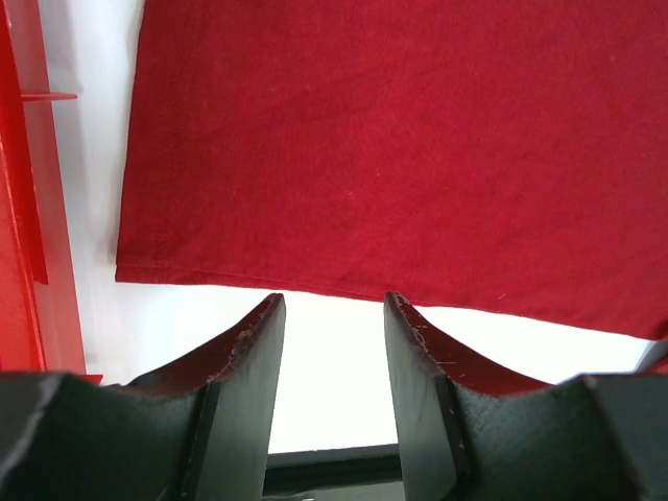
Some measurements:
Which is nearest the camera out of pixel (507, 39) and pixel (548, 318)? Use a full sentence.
Pixel (507, 39) and pixel (548, 318) differ in depth, and the closer of them is pixel (507, 39).

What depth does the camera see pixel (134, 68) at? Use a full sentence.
From the lens, pixel (134, 68) is about 173 millimetres away.

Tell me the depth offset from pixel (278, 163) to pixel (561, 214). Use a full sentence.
The additional distance from the camera to pixel (561, 214), beyond pixel (278, 163), is 42 millimetres.

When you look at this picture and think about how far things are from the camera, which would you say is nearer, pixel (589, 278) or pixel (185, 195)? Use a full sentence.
Between pixel (185, 195) and pixel (589, 278), the nearer to the camera turns out to be pixel (185, 195).

